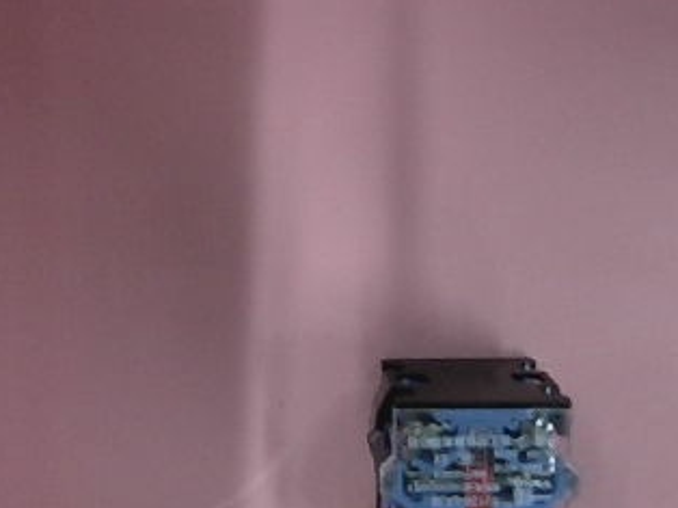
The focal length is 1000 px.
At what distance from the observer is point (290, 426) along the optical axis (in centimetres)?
21.2

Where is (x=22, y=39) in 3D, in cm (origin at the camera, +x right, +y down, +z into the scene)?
(-6.1, -4.1, 19.1)

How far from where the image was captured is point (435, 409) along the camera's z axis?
0.597ft

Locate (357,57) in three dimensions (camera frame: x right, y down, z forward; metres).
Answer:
(0.004, -0.038, 0.196)

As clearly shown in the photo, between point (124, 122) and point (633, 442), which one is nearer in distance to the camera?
point (124, 122)

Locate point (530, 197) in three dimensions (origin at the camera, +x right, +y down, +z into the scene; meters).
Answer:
(0.039, -0.011, 0.205)

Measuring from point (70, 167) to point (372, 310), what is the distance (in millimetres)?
67

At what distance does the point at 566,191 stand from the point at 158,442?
99 mm

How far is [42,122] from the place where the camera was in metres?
0.195

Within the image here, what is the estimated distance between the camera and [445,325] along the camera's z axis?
20.9cm

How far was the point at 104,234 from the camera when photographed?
0.200 m

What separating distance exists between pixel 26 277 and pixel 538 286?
10.5 cm

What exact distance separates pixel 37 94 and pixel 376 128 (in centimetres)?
6.7

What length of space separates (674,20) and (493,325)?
70 millimetres

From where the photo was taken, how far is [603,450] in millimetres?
218

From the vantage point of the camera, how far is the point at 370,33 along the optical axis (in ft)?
0.642

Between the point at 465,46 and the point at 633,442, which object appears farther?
the point at 633,442

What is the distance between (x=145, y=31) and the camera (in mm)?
192

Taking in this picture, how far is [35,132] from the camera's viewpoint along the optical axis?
0.640 ft
